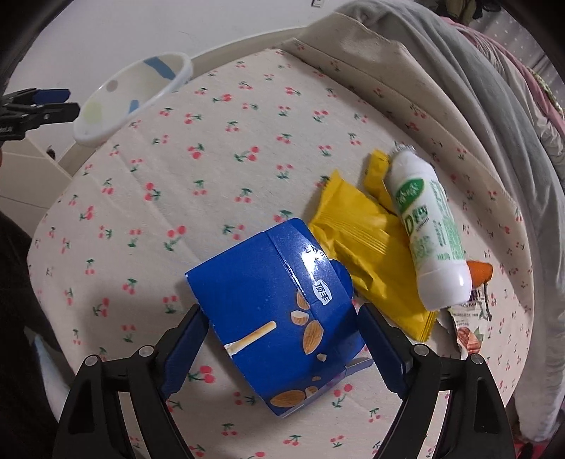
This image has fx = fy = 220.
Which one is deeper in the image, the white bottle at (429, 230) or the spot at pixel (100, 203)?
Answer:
The spot at pixel (100, 203), it's more distant.
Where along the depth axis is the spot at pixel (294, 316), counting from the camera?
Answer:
Depth: 10.1cm.
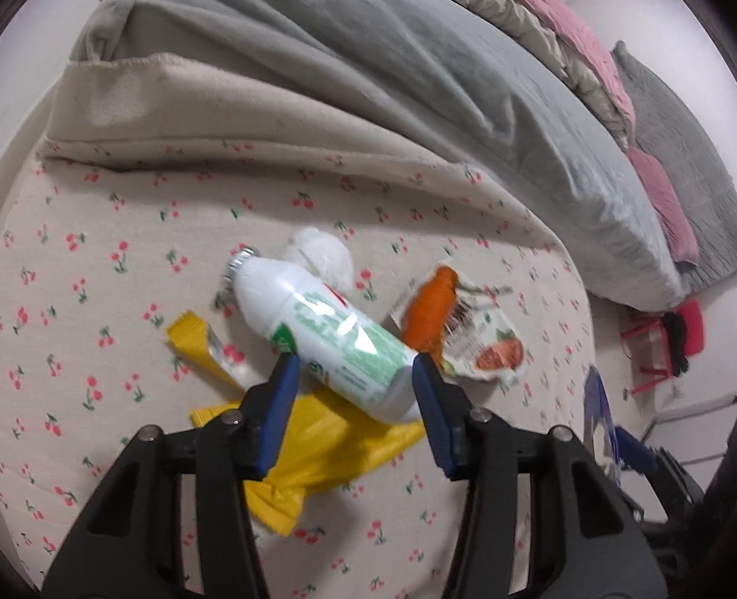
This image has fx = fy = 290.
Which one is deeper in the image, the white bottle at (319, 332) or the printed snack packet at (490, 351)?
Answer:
The printed snack packet, it's more distant.
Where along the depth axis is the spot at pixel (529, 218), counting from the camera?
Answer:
Depth: 23.5cm.
